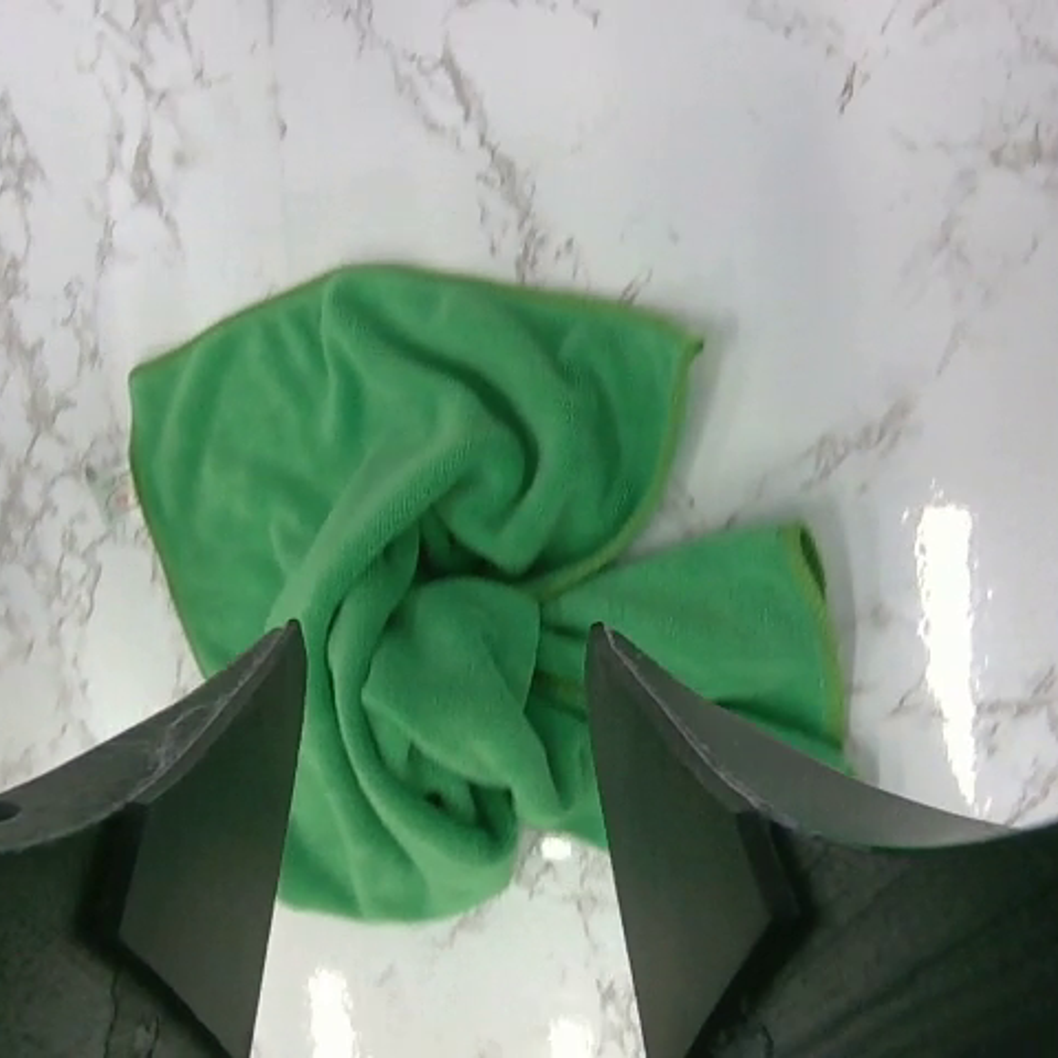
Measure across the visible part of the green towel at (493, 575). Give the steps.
Real size ≈ 22.3 cm
Edge pixels: (382, 267), (590, 841)
Size in the image = √((590 − 382)² + (841 − 267)²) = 611 px
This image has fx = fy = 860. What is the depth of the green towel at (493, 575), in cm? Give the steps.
Depth = focal length × real size / size in the image = 860 × 22.3 / 611 = 31.4 cm
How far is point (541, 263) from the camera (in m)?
0.303
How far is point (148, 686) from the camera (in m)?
0.405
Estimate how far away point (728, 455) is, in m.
0.285
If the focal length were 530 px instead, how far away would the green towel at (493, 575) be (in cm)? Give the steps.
Depth = focal length × real size / size in the image = 530 × 22.3 / 611 = 19.3 cm
